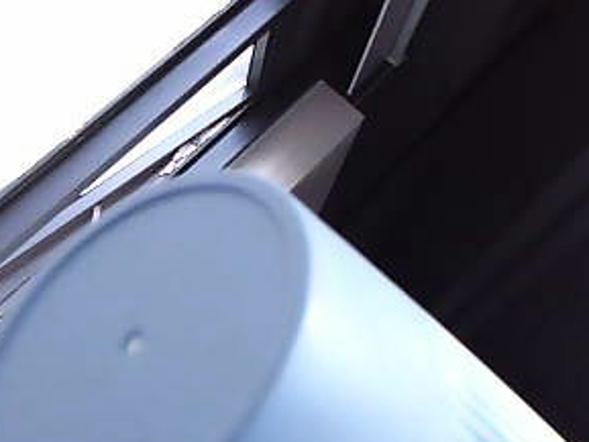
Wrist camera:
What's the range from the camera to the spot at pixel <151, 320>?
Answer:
10.6 cm
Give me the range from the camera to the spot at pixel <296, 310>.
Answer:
9.8 cm
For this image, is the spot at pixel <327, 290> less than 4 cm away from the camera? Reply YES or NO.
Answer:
NO
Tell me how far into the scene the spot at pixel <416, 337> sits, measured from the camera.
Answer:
11.2 cm
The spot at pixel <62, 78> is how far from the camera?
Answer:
151.2 cm
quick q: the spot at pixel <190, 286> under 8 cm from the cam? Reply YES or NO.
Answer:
NO
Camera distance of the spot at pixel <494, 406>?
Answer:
11.6 cm
